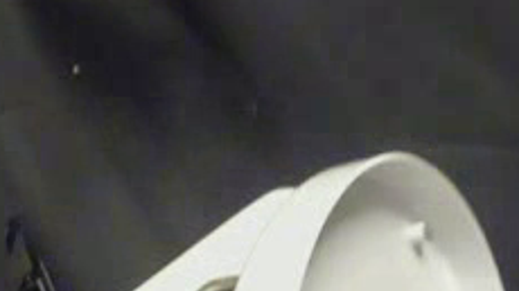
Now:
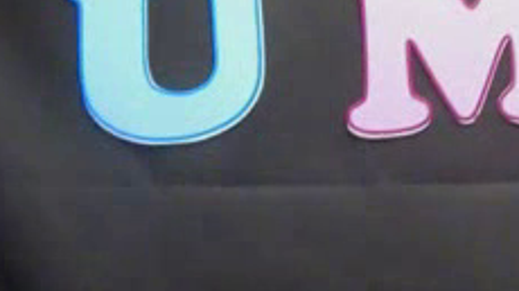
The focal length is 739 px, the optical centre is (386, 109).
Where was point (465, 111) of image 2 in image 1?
out of view
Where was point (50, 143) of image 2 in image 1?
out of view
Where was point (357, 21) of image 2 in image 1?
out of view
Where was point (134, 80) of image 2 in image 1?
out of view
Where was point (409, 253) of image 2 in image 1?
out of view
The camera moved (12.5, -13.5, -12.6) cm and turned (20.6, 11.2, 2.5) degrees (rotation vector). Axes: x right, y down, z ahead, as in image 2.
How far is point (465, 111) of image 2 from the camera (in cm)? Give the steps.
Same point in image 1: out of view, so can't triangulate
Depth by eye ≈ 99.0 cm
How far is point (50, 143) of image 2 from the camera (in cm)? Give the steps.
Same point in image 1: out of view, so can't triangulate
Depth by eye ≈ 101.3 cm
